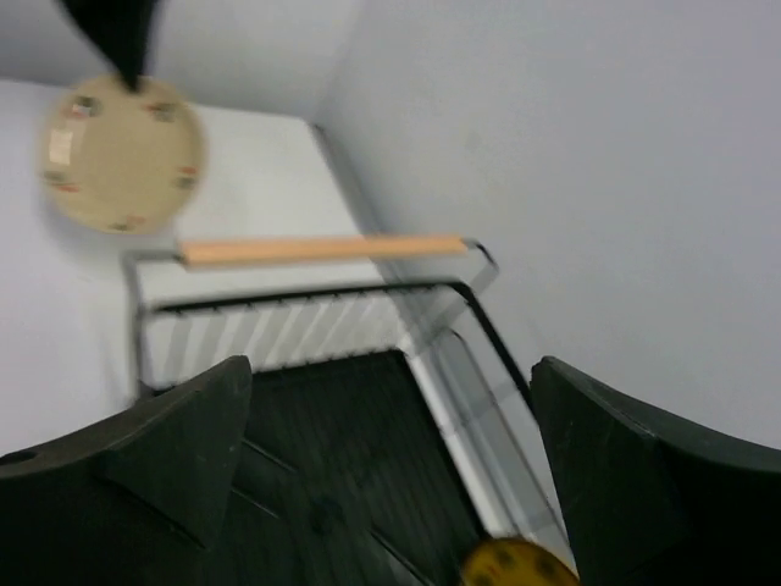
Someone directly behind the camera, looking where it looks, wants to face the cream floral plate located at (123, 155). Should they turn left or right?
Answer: left
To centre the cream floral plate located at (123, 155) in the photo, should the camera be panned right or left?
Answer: left
